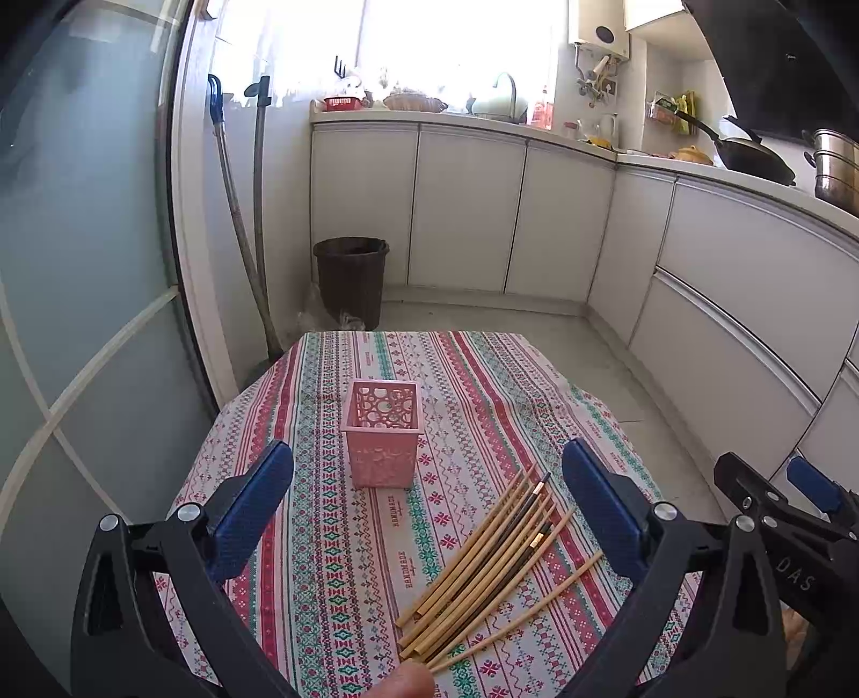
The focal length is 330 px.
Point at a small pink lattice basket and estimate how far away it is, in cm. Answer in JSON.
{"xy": [383, 415], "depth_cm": 36.1}
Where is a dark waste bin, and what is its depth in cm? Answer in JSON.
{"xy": [350, 265], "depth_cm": 97.5}
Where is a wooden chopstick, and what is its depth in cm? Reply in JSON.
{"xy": [409, 611], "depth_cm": 22.3}
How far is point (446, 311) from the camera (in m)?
1.350
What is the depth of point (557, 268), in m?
1.288
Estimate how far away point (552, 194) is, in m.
1.119
